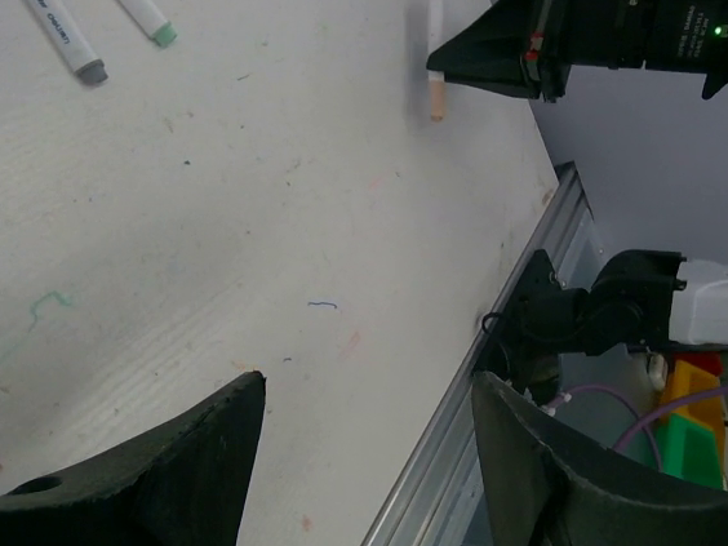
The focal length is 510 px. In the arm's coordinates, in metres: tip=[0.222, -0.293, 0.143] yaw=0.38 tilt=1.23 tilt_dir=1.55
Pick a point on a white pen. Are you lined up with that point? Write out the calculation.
White pen: pixel (67, 47)
Spot straight below the gripper: (161, 384)
Offset right in the image ≈ -0.060 m
Offset up in the image ≈ 0.144 m
Image right, in the arm's axes = (cos(yaw), sin(yaw)) = (cos(0.38), sin(0.38)) = (0.929, 0.371)
Image up, in the arm's axes = (-sin(yaw), cos(yaw)) = (-0.371, 0.929)
Move = offset right * image right + offset up * image up = -0.060 * (0.929, 0.371) + 0.144 * (-0.371, 0.929) = (-0.109, 0.112) m
Target = tip + move = (0.222, -0.293) + (-0.109, 0.112) = (0.113, -0.181) m
Distance to move = sqrt((-0.109)^2 + 0.112^2) = 0.156 m
Lined up (within 0.02 m)? 0.156 >= 0.02, so no
